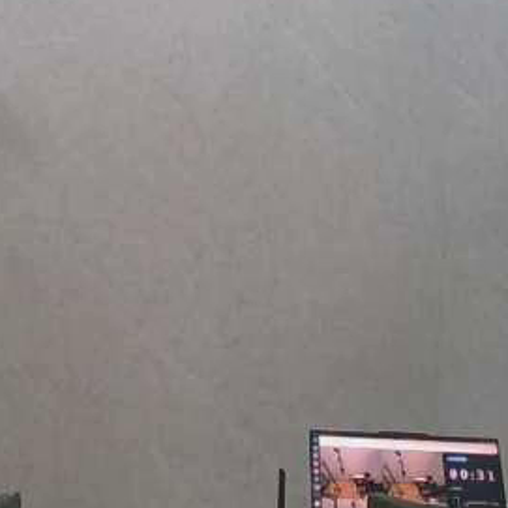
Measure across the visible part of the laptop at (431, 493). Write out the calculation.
Actual size ≈ 34.0 cm
Edge pixels: (312, 498), (503, 491)
Size in pixels = √((503 − 312)² + (498 − 491)²) = 191 px
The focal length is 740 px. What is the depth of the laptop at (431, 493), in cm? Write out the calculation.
Depth = focal length × actual size ÷ size in pixels = 740 × 34.0 ÷ 191 = 131.7 cm
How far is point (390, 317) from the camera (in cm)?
150.7
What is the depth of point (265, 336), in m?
1.515
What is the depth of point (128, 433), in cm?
151.8
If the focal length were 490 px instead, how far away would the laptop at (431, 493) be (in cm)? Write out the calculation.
Depth = focal length × actual size ÷ size in pixels = 490 × 34.0 ÷ 191 = 87.2 cm
